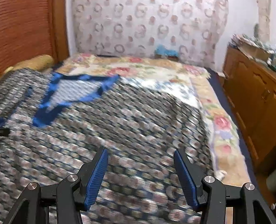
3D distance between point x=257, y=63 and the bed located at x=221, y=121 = 944 mm.
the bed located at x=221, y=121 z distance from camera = 660 mm.
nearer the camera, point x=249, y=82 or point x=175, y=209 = Point x=175, y=209.
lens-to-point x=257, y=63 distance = 978 mm.
